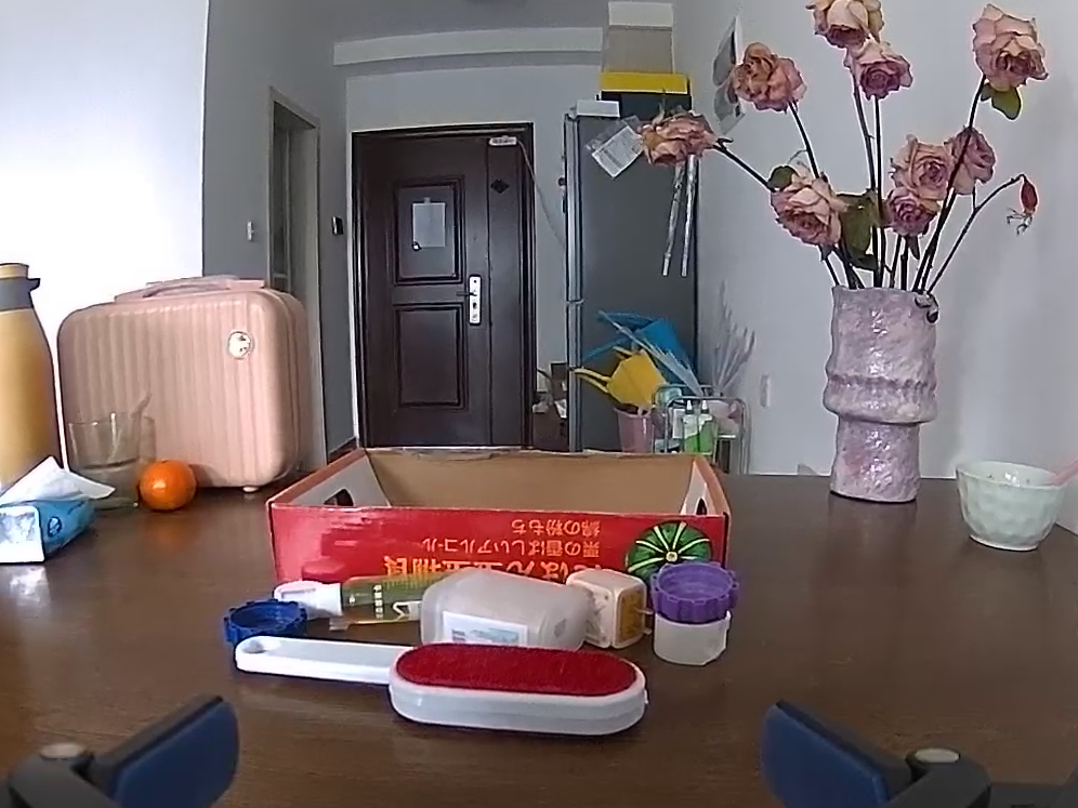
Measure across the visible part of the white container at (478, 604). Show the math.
Actual size ~ 10.1 cm
Opposite edges: (421, 604), (591, 611)
Apparent size = sqrt((591 - 421)**2 + (611 - 604)**2) = 170 px
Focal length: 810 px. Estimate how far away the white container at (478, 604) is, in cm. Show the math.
Distance = focal length * actual size / apparent size = 810 * 10.1 / 170 = 48.1 cm
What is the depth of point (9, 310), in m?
0.883
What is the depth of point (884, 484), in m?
0.832
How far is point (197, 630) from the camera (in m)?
0.522
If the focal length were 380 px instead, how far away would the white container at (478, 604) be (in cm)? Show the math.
Distance = focal length * actual size / apparent size = 380 * 10.1 / 170 = 22.6 cm
